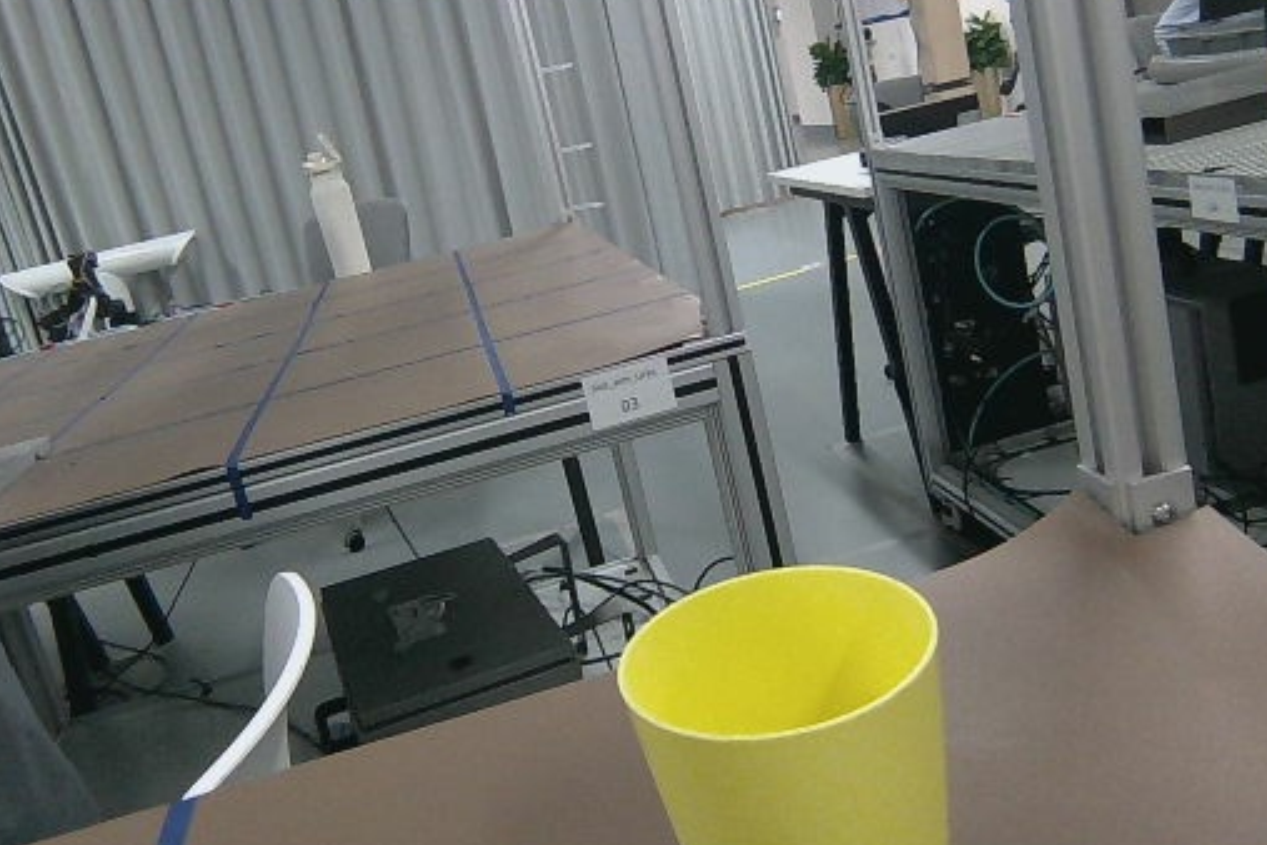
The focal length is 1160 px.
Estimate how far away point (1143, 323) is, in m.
0.447
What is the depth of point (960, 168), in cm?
197.5
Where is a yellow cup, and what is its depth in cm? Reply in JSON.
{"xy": [783, 691], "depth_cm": 31.6}
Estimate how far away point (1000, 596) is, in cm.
45.0
